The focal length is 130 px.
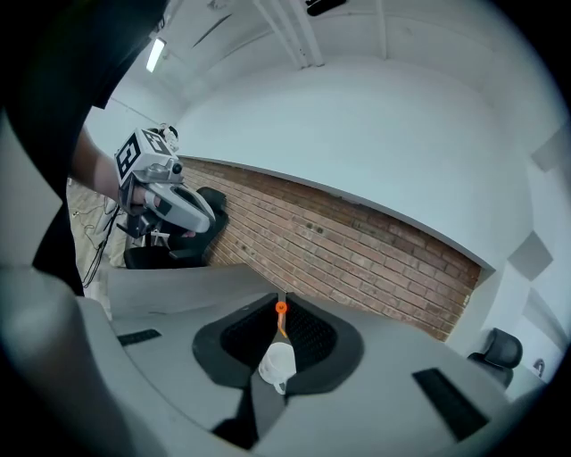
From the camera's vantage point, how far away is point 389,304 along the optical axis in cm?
56.0

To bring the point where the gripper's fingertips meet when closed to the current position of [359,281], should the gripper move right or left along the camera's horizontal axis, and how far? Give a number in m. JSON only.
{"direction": "right", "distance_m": 0.405}

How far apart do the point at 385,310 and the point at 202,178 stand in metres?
2.011

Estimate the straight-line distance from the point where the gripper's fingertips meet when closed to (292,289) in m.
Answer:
0.761

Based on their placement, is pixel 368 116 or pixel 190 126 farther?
pixel 190 126

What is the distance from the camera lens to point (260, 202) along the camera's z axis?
0.990 m

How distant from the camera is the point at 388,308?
1.832 feet

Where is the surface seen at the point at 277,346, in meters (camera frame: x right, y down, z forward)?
(-0.024, 0.335, 0.311)

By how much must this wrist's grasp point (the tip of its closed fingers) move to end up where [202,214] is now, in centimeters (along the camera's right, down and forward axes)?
(-10.7, -7.2, 6.1)

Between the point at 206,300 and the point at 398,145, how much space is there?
45.37 inches

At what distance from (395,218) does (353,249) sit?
0.956 ft

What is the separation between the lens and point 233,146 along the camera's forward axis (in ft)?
3.339

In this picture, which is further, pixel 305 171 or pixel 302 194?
pixel 302 194

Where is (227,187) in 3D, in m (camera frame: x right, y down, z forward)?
(-0.544, -0.381, 1.175)

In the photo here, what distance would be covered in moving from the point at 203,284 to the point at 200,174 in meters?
1.474

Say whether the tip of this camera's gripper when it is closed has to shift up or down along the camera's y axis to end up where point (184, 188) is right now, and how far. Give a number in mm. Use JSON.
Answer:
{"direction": "up", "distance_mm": 123}

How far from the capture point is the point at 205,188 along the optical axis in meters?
1.109

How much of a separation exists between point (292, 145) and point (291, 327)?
35.86 inches

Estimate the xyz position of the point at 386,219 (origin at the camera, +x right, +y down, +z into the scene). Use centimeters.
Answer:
(55.0, -5.2, 63.3)

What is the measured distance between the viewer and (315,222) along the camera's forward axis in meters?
0.799

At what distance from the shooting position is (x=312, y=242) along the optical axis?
78.8 cm

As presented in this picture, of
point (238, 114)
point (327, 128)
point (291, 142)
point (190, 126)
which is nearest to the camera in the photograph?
point (327, 128)

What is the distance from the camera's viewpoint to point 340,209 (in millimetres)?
746

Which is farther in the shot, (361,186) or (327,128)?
(327,128)

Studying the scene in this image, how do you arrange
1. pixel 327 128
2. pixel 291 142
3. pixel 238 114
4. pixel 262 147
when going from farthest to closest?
pixel 238 114 → pixel 262 147 → pixel 291 142 → pixel 327 128

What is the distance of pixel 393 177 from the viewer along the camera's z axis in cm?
52.4

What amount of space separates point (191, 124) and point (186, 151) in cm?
68.0
